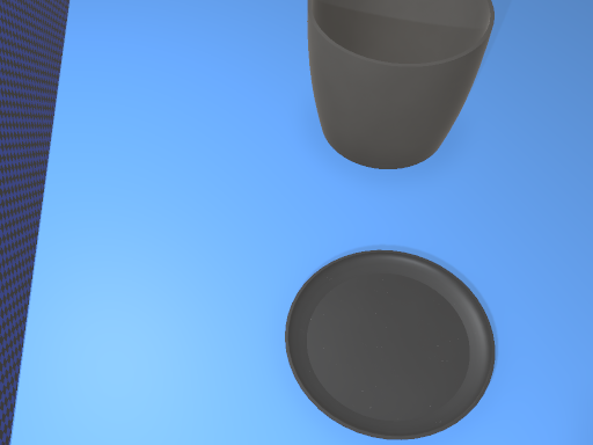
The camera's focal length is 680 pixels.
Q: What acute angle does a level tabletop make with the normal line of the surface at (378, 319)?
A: 90°.
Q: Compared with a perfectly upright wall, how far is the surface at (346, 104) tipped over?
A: 5°.
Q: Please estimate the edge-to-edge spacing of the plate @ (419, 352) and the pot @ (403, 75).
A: 12.5 centimetres.
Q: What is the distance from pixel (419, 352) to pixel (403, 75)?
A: 28.1 centimetres.
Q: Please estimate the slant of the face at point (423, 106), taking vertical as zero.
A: 4°.
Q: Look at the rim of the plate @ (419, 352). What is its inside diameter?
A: 20.4 centimetres.
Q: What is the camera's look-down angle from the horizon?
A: 53°.
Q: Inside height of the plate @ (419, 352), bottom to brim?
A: 1.3 centimetres.
